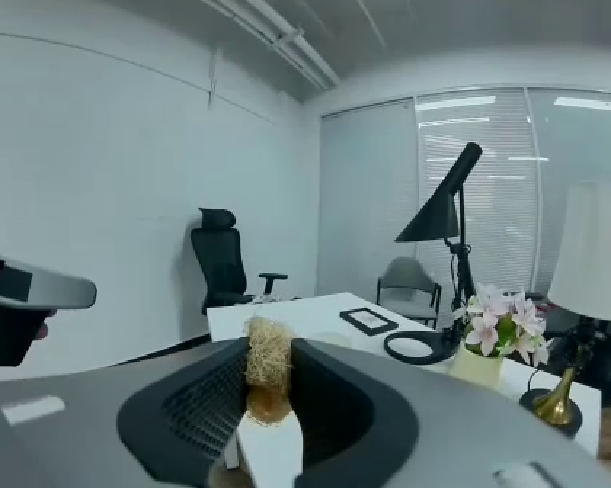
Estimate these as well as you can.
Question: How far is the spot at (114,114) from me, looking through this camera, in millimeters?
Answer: 927

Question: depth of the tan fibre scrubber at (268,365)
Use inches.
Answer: 3.8

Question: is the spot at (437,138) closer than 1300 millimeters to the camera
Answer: No

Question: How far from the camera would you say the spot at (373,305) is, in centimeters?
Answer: 79.4

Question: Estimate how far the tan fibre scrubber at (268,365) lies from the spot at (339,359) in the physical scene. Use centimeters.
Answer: 3.5

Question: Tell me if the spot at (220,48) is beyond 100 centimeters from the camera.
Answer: Yes

